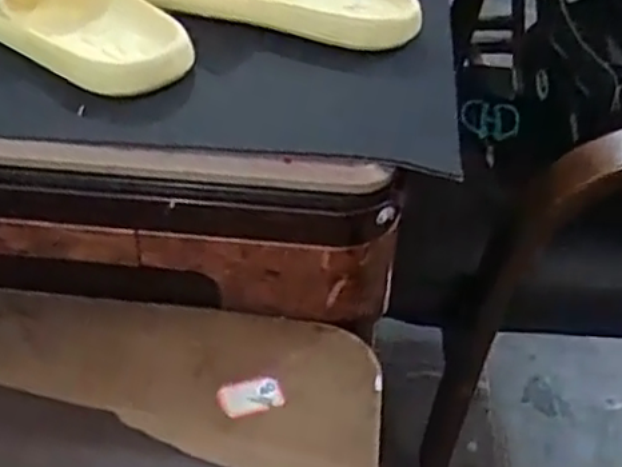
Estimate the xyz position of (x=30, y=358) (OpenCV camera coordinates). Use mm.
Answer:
(-172, 76, 510)

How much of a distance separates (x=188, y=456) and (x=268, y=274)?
5.08 inches

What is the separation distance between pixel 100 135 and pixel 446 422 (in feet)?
2.53

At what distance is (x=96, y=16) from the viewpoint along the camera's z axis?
581mm

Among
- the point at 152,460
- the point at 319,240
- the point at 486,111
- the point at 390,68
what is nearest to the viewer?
the point at 152,460

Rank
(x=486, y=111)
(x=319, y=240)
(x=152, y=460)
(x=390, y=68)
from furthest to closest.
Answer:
(x=486, y=111) → (x=390, y=68) → (x=319, y=240) → (x=152, y=460)

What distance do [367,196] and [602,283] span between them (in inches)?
23.11

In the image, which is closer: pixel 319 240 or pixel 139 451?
pixel 139 451

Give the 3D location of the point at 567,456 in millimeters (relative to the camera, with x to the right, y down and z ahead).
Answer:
(414, 360, 1350)

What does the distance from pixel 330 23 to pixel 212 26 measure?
3.46 inches

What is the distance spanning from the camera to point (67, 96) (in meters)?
0.53

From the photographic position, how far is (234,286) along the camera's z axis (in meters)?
0.55

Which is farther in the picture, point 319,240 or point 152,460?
point 319,240

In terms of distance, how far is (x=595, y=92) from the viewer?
111.8cm

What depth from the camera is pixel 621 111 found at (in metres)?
1.11

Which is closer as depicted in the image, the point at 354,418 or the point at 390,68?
the point at 354,418

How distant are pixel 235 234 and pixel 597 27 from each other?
29.97 inches

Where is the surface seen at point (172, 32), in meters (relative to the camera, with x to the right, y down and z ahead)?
(-0.095, -0.137, 0.561)

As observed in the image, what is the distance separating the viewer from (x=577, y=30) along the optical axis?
108.0 centimetres

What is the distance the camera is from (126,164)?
0.49 m

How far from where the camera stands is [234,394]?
49.2cm

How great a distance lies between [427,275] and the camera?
993 millimetres

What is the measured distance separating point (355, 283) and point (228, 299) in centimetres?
8.7
